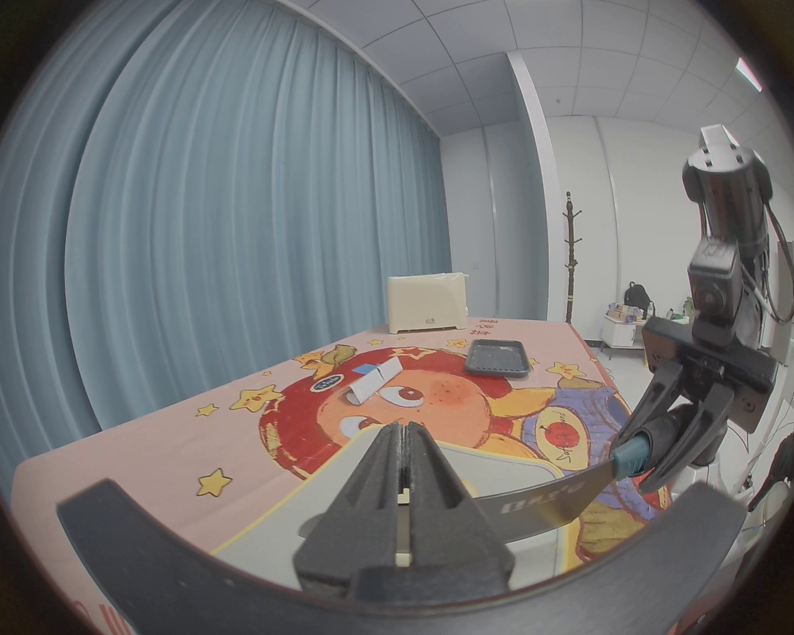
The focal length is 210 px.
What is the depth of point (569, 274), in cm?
177.3
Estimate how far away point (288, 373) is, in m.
0.365
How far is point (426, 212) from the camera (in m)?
2.153
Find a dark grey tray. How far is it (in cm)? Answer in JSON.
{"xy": [503, 358], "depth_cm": 35.1}
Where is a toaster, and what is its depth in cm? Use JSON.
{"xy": [431, 301], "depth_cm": 56.9}
